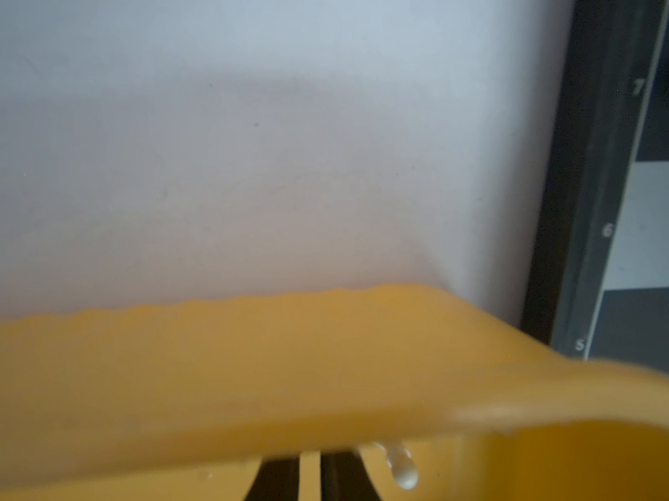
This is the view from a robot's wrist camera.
1. At what distance from the camera does the point at (333, 238) appear? Tell me briefly.
Around 0.097 meters.
2. Estimate how far from the lens the point at (152, 221) is. Tell me briefly.
Maybe 0.086 meters.
3. how far is it the point at (26, 288) to the point at (267, 59)
Answer in a sentence.
The distance is about 0.104 meters.
4. Range to the point at (267, 59)? Tell me briefly.
Roughly 0.080 meters from the viewpoint.
